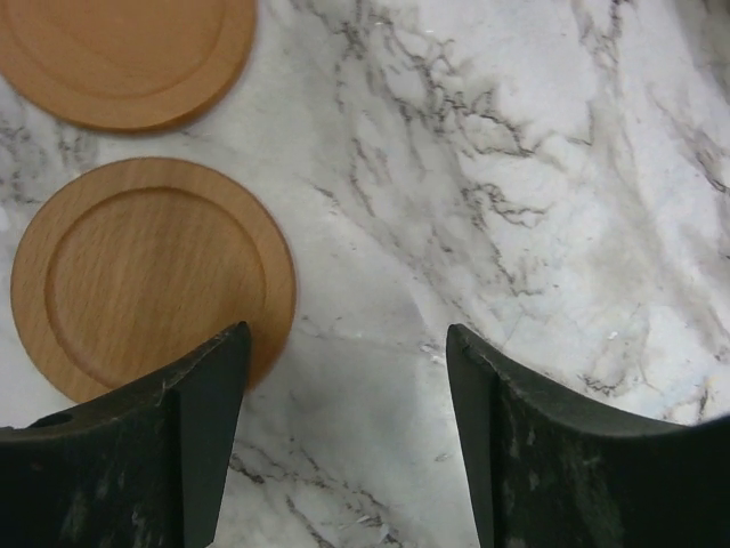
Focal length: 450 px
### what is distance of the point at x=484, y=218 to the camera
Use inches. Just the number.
6.9

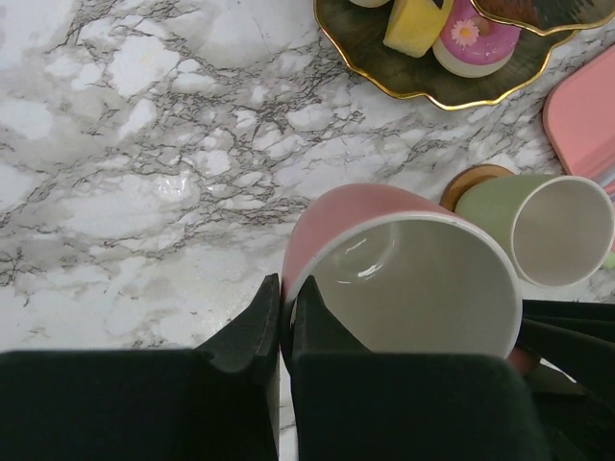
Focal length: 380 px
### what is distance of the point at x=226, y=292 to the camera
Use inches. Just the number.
13.8

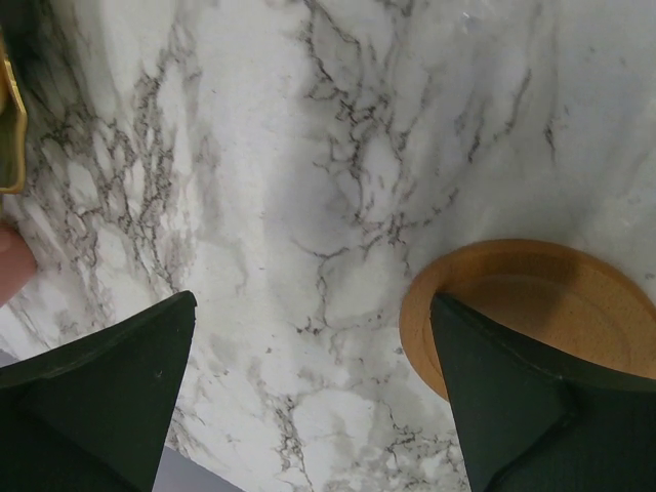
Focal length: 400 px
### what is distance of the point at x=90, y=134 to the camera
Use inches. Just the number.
7.7

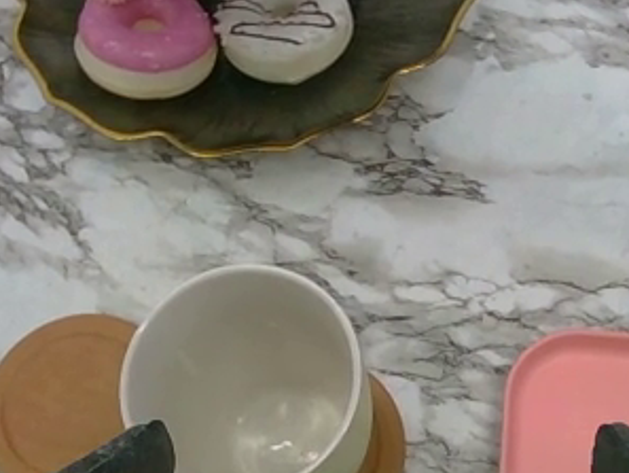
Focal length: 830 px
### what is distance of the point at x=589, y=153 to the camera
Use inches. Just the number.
16.5

